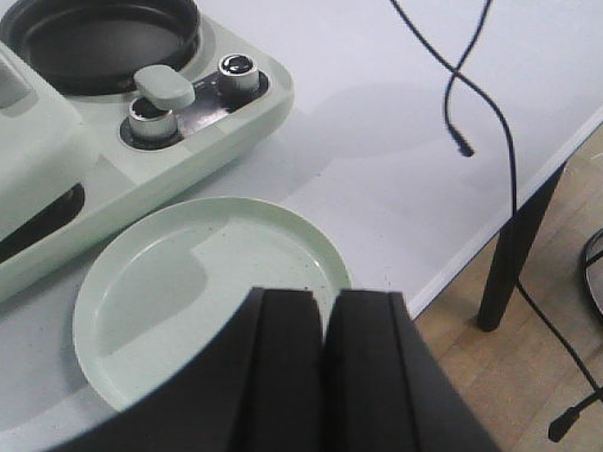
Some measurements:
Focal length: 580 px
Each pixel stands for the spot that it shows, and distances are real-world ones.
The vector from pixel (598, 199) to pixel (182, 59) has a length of 139.6 centimetres.
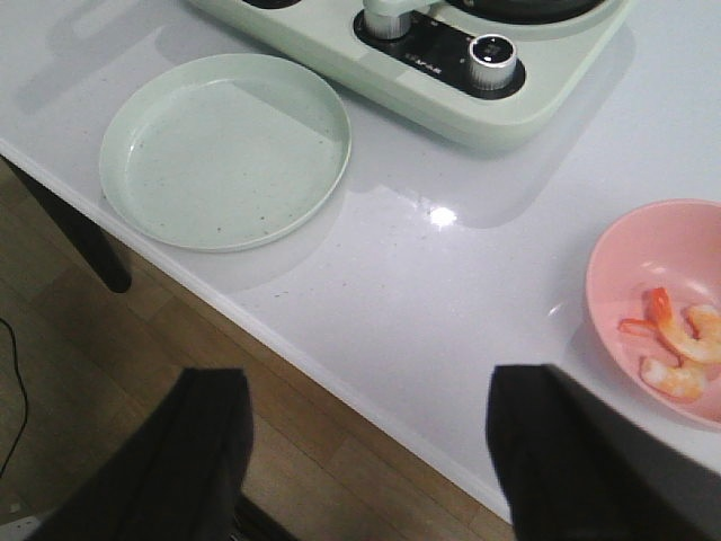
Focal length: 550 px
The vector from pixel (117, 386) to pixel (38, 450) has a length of 18.2 centimetres.
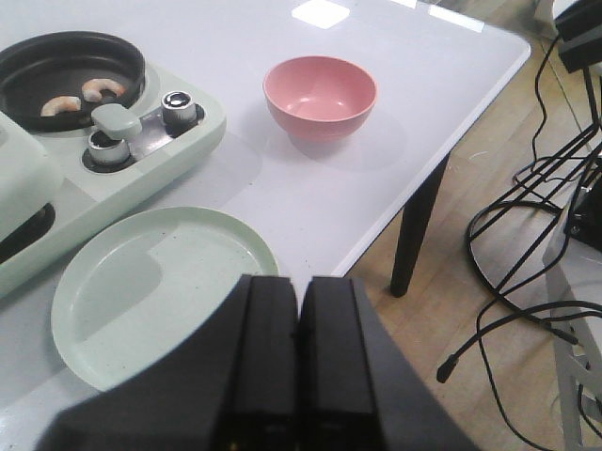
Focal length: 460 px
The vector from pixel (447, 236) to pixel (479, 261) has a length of 12.3 centimetres.
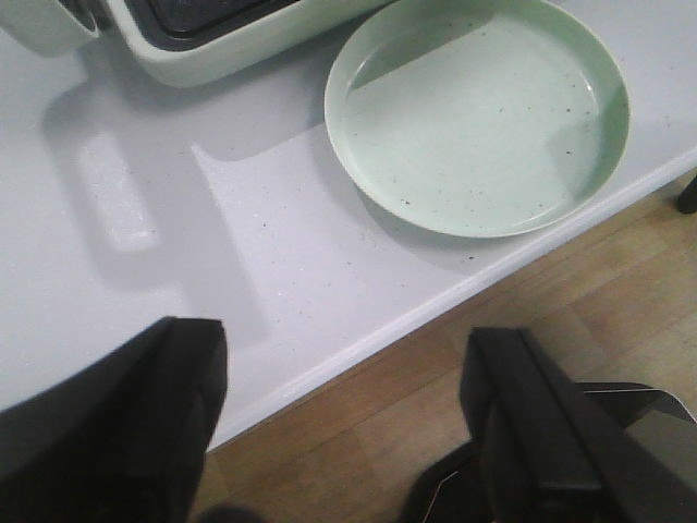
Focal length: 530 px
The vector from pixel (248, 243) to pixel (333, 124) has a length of 9.0 centimetres.
